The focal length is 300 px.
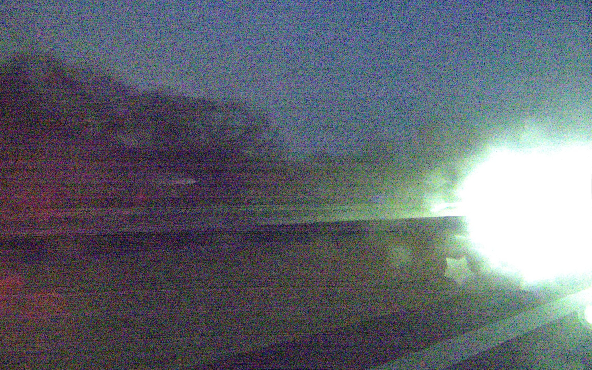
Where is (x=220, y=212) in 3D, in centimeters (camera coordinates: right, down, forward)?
(-669, 208, 2625)

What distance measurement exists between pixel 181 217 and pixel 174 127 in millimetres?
15470

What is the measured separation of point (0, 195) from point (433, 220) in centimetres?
2639

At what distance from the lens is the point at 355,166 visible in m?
36.0

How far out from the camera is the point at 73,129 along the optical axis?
2837cm

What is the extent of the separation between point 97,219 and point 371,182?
28479 mm

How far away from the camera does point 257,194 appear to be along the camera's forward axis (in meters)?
29.7

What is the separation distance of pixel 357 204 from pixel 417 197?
12777mm

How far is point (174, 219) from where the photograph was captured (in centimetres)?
2068

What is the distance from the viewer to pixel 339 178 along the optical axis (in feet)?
114

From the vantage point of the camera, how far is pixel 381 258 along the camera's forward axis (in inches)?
158

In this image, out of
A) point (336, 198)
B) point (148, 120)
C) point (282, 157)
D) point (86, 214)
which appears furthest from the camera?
point (148, 120)

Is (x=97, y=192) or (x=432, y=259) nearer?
(x=432, y=259)

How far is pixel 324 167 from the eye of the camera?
111 feet

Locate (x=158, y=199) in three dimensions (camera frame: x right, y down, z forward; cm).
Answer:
(-1157, 98, 2511)

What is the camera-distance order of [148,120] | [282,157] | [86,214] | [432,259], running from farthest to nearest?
[148,120], [282,157], [86,214], [432,259]

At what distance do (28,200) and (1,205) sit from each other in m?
1.95

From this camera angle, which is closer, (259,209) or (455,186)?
(259,209)

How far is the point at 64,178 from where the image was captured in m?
21.9

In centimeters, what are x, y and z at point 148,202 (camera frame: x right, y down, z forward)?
(-1216, 120, 2466)

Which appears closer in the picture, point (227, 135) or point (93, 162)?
point (93, 162)

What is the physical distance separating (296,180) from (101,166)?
17.2m

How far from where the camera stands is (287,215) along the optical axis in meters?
25.0
